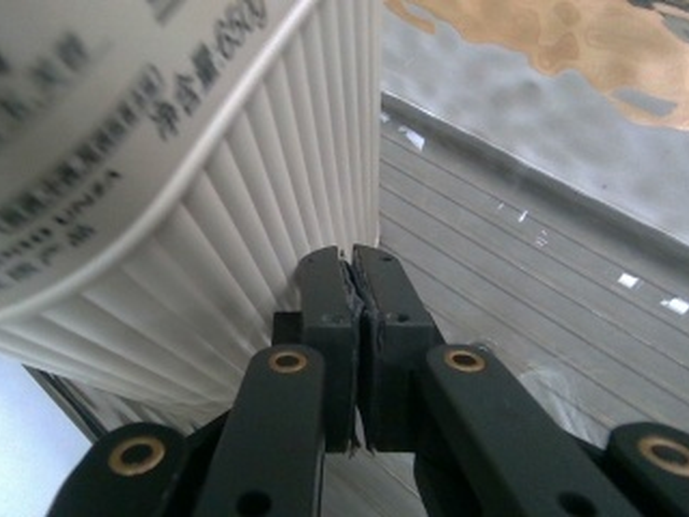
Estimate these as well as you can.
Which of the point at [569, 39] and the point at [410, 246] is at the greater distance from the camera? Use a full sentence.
When the point at [569, 39] and the point at [410, 246] are compared by camera distance, the farther is the point at [410, 246].
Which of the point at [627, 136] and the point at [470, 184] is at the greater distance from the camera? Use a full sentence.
When the point at [627, 136] and the point at [470, 184] are compared by camera distance, the farther is the point at [470, 184].
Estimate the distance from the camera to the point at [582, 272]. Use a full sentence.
The z-distance from the camera to the point at [582, 272] is 16.5 centimeters.
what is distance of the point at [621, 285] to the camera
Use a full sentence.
Measured from the camera, the point at [621, 285] is 16.3 centimeters away.
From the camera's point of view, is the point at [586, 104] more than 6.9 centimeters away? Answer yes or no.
yes
